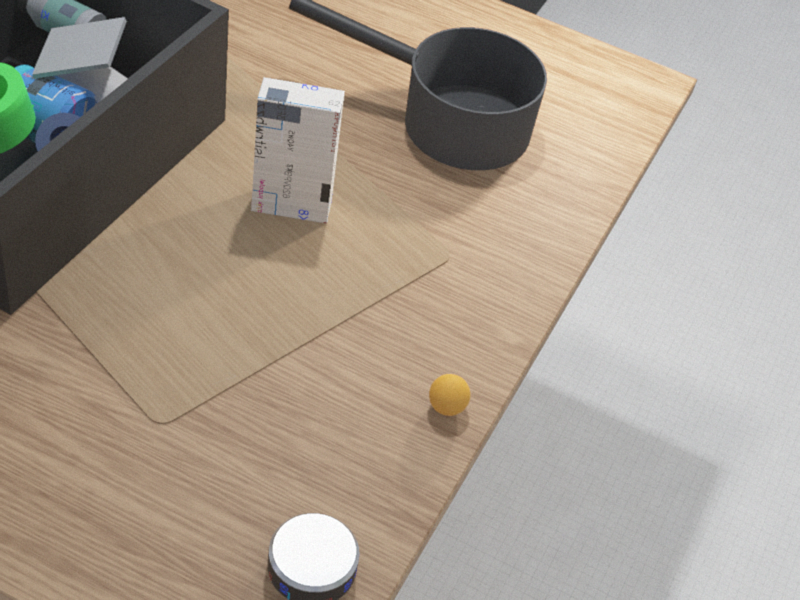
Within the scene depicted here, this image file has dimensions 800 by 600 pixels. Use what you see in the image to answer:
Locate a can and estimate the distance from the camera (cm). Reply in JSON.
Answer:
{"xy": [313, 558], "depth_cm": 125.9}

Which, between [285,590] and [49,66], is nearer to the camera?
[285,590]

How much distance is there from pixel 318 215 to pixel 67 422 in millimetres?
396

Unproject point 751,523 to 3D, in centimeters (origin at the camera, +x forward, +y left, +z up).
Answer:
(235.3, -61.1, -38.8)

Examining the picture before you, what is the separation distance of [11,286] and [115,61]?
0.412 m

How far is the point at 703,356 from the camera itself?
8.532ft

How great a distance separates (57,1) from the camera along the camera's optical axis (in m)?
1.625

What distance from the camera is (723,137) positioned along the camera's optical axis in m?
3.053

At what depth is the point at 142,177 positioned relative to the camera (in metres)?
1.573

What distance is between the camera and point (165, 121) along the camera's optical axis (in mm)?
1561

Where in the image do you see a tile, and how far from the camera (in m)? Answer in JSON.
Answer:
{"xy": [79, 48], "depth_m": 1.558}

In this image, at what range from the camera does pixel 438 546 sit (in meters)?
2.245

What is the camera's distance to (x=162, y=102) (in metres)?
1.534

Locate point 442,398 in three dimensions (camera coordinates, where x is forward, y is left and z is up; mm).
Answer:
(1405, -44, -102)

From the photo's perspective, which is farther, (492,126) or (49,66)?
(492,126)

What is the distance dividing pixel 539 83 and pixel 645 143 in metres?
0.172

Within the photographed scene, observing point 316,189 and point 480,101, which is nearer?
point 316,189

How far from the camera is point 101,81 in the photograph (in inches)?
63.02

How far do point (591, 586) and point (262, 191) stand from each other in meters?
1.007
